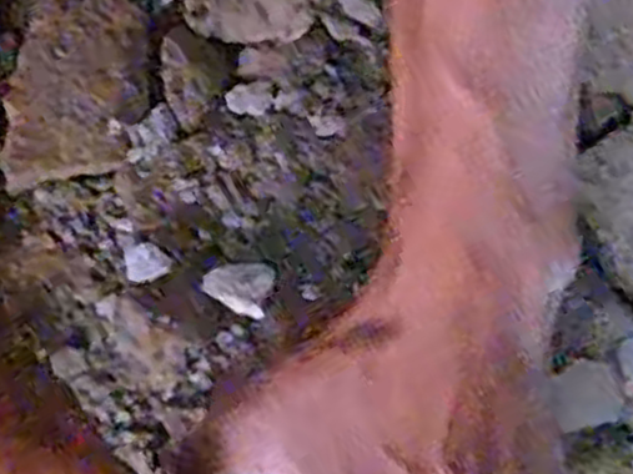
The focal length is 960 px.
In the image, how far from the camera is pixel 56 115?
16.35 inches

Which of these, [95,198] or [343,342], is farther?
[95,198]

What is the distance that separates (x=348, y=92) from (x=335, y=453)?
0.206m

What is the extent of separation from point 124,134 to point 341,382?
19.2 centimetres

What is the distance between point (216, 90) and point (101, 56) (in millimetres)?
54

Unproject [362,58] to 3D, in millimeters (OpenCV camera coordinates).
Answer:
(21, -81, 433)

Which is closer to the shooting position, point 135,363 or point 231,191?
point 135,363

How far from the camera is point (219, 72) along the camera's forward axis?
17.04 inches

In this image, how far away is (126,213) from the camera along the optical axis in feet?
1.330

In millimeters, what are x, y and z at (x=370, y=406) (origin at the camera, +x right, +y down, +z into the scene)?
(14, 45, 258)

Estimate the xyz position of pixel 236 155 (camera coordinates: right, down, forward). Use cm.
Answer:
(-3.4, -3.5, 41.5)

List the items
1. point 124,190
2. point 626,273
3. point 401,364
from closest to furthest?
1. point 401,364
2. point 626,273
3. point 124,190

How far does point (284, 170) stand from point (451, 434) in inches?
7.33

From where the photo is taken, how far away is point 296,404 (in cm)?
26.6

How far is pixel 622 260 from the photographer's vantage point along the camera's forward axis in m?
0.343

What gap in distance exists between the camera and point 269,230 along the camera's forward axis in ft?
1.317

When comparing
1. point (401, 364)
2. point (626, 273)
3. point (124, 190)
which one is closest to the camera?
point (401, 364)

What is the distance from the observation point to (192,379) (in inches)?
14.39

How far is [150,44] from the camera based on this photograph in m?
0.435

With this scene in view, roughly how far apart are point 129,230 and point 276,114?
0.082m

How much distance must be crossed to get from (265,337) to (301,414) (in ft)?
0.349

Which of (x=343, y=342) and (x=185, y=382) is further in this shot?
(x=185, y=382)

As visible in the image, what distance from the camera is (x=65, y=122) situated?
413 millimetres
